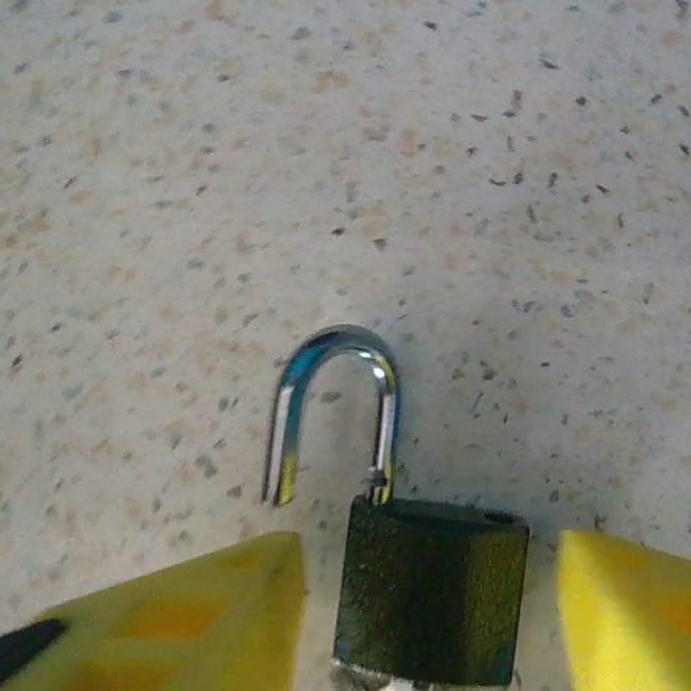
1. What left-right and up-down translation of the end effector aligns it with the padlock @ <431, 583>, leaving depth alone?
0.000m right and 0.005m down, then it's aligned.
